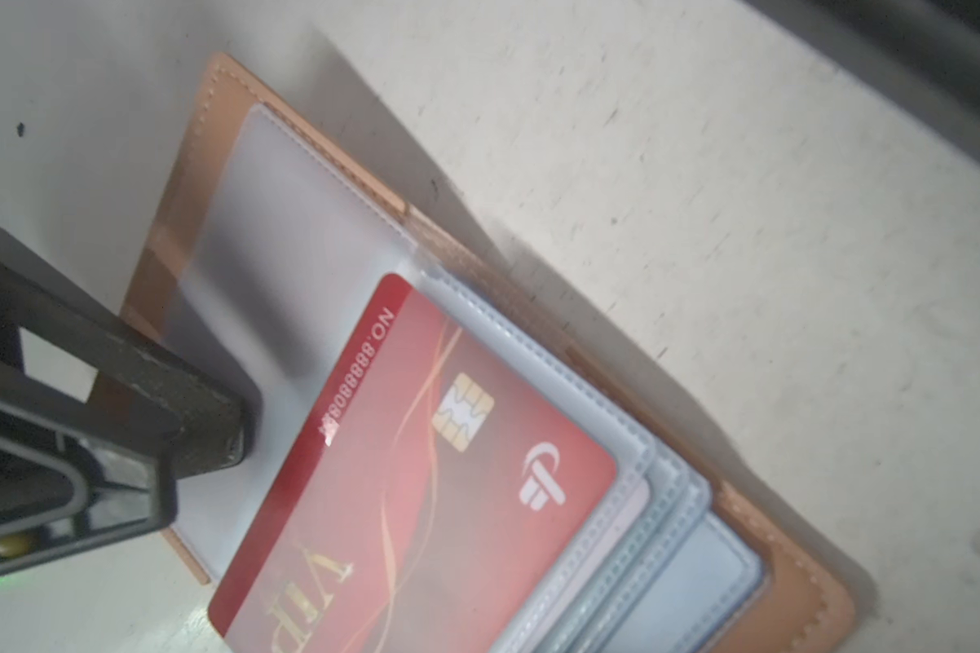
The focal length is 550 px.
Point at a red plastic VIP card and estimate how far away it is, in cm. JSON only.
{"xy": [439, 484], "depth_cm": 9.7}
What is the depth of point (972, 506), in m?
0.07
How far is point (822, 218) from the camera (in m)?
0.08
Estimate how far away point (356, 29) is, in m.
0.13
